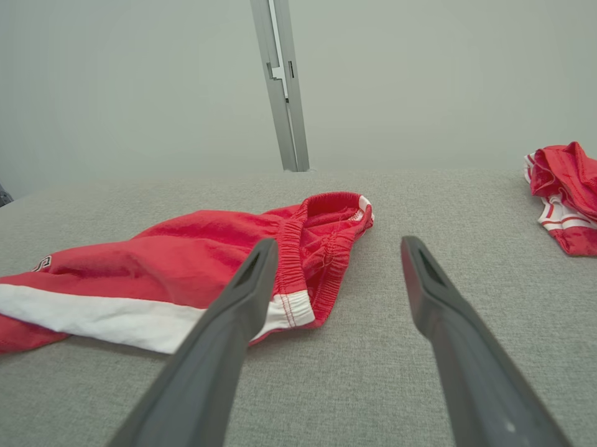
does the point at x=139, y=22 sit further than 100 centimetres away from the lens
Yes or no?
no
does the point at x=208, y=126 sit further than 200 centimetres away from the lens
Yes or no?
no
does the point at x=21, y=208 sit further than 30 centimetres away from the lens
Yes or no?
yes
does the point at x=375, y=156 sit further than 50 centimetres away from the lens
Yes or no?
yes
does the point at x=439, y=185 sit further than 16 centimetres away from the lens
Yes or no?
yes
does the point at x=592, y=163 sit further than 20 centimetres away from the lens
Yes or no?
yes
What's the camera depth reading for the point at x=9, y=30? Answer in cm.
79.0
